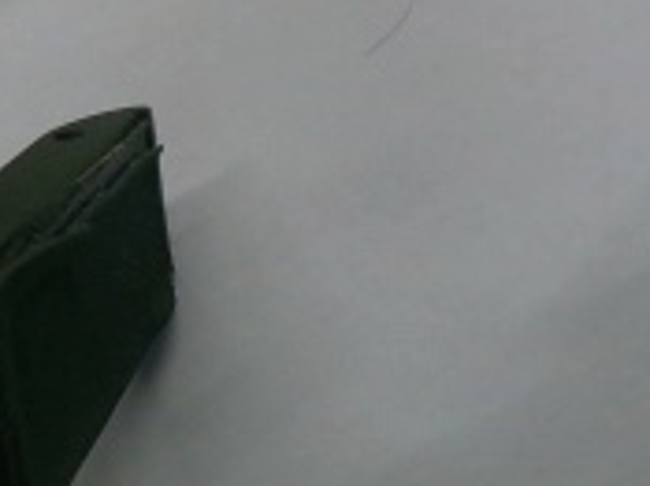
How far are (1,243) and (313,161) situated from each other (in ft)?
0.17

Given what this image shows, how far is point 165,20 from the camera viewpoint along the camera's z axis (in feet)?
0.40

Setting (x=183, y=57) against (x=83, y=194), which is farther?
(x=183, y=57)

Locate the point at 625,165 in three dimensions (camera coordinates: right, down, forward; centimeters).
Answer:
(4.1, -1.0, 10.5)

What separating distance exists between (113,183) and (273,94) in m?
0.04

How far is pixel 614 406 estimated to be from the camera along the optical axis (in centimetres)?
9.5

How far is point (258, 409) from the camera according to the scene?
100mm

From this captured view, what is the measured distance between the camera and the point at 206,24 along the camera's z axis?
12.0 centimetres

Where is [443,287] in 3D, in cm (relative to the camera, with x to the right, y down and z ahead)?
(1.5, 0.6, 10.2)

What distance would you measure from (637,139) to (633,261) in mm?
18

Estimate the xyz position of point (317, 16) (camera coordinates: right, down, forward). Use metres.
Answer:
(-0.001, -0.034, 0.118)

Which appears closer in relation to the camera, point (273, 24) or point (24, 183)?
point (24, 183)

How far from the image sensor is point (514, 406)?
3.79 inches

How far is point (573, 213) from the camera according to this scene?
0.340ft

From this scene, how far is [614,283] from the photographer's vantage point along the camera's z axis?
3.93 inches

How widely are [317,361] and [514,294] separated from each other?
26 millimetres

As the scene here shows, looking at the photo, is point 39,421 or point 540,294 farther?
point 540,294

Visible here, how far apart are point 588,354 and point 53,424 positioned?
0.197 feet

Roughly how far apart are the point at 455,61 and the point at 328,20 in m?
0.02

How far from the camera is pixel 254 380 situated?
0.331ft

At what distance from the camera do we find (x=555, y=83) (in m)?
0.11
